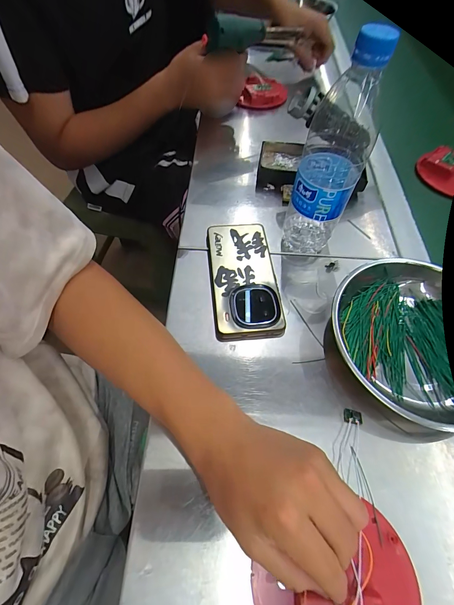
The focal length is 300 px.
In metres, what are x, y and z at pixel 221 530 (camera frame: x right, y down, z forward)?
(-0.009, 0.380, 0.505)

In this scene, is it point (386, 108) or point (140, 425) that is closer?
point (140, 425)

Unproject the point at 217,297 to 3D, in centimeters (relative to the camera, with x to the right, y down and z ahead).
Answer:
(-1.1, -0.6, 35.4)

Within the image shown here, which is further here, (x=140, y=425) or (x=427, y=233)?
(x=427, y=233)

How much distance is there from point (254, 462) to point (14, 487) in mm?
183

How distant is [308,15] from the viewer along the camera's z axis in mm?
797

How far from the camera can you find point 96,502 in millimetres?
338

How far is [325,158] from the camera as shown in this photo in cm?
34.1

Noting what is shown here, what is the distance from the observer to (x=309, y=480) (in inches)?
7.62

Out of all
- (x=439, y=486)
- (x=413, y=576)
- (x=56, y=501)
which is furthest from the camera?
(x=56, y=501)

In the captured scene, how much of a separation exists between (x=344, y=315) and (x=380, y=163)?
33.2cm

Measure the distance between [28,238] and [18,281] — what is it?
0.119 feet

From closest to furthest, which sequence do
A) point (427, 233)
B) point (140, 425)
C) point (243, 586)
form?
point (140, 425) → point (243, 586) → point (427, 233)

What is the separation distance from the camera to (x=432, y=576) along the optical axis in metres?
0.238

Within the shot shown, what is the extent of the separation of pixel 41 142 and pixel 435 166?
747 mm

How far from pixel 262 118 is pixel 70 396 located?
1.900 ft

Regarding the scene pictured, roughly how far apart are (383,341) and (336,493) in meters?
0.183

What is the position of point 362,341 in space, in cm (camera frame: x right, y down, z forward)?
(15.0, 4.4, 33.5)

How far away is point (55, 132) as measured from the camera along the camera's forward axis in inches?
23.62

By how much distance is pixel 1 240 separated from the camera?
0.224m

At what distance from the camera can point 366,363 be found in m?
0.323

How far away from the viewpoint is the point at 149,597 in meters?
0.452
